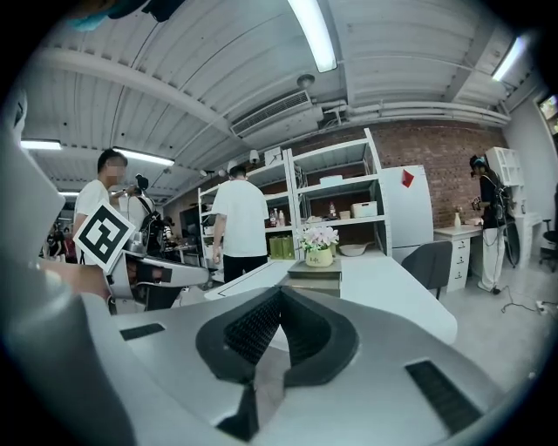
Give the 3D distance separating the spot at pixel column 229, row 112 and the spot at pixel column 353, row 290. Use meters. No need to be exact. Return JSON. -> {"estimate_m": 2.6}
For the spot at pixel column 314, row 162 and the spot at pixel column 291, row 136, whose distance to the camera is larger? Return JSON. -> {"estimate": "spot at pixel column 291, row 136"}
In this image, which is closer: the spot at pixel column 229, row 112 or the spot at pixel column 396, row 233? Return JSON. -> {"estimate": "spot at pixel column 396, row 233"}
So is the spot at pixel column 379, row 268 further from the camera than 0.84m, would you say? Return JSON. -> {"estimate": false}
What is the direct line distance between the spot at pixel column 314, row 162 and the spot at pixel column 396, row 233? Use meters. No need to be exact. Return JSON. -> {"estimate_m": 1.3}
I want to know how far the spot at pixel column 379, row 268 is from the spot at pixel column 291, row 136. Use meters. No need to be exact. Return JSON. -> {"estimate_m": 2.3}
